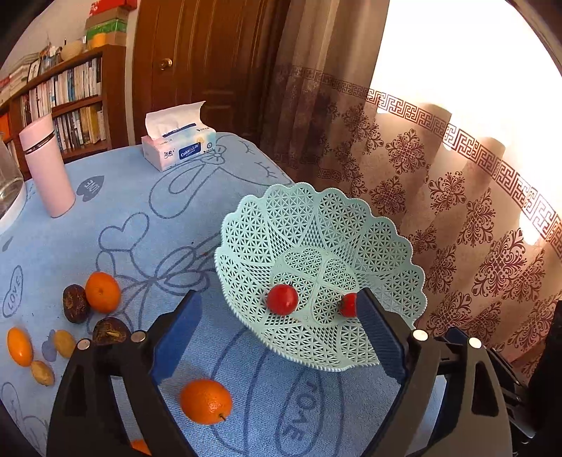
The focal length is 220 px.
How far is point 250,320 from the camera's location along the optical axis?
0.478ft

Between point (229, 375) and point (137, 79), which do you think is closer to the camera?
point (229, 375)

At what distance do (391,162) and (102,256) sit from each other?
691mm

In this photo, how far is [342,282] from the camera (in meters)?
0.235

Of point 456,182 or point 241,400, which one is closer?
point 241,400

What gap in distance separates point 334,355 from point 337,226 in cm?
16.9

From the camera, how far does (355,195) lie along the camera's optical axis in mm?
644

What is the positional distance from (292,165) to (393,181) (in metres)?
0.462

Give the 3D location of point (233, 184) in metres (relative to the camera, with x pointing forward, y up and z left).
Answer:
(0.327, 0.074, 0.071)

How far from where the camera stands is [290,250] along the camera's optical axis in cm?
25.7

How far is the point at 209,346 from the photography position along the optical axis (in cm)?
16.3

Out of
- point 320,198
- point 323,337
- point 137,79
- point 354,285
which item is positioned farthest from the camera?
point 137,79

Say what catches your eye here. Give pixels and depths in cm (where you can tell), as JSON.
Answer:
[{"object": "bookshelf", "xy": [70, 91]}, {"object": "mint lattice basket", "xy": [316, 218], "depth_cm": 27.5}, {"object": "glass kettle", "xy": [9, 190]}, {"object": "tissue box", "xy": [179, 148], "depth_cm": 32.9}, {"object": "pink flask", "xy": [47, 165]}]

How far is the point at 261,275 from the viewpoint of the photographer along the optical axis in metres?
0.218

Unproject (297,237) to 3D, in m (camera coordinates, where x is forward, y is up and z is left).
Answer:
(0.267, -0.007, -0.023)

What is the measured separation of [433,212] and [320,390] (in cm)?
44.2

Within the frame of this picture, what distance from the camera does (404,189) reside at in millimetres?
576

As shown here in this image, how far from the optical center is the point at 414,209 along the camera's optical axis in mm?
433
